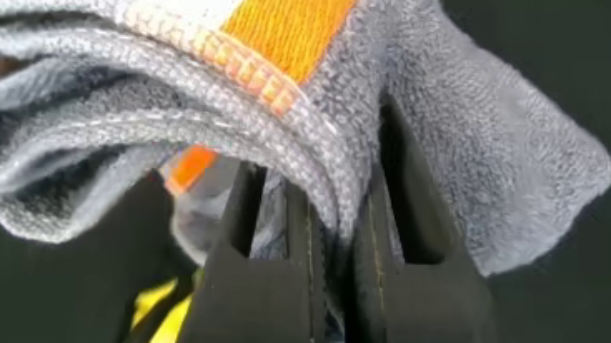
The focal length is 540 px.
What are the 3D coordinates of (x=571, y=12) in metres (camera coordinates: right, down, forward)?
(0.183, -0.110, 0.375)

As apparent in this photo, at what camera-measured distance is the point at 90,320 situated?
1.218 feet

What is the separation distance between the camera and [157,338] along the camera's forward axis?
30.4cm

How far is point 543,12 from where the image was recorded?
1.234 feet

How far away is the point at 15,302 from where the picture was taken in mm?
378

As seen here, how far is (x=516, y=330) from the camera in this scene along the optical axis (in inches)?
13.89

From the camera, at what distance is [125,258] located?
37.4 centimetres

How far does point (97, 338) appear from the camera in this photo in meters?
0.37

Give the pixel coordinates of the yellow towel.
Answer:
(162, 335)

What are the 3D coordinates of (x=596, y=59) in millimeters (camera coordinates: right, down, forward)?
(196, -76, 369)

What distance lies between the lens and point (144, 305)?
14.18 inches
